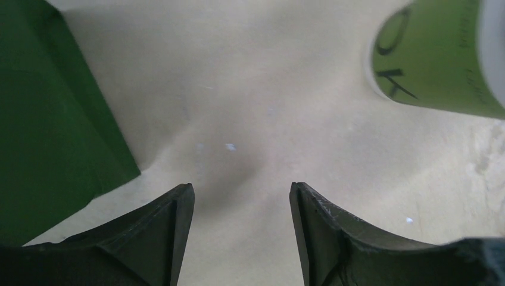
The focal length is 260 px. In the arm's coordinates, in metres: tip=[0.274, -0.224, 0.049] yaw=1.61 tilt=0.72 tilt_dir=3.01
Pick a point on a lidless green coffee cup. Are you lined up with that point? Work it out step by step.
Lidless green coffee cup: pixel (435, 62)
Going straight down, the gripper lands at: (237, 173)
Error right in the image ≈ 0.087 m
Error up in the image ≈ 0.068 m
Image right, in the arm's axes = (cos(yaw), sin(yaw)) = (cos(1.61), sin(1.61)) = (-0.039, 0.999)
Image up, in the arm's axes = (-sin(yaw), cos(yaw)) = (-0.999, -0.039)
Move = error right · image right + error up · image up = 0.087 · (-0.039, 0.999) + 0.068 · (-0.999, -0.039) = (-0.071, 0.084) m
New position = tip + move = (0.274, -0.224) + (-0.071, 0.084) = (0.203, -0.140) m
Length of the move = √((-0.071)² + 0.084²) = 0.110 m
Lined up (within 0.02 m)? 0.110 ≥ 0.02, so no
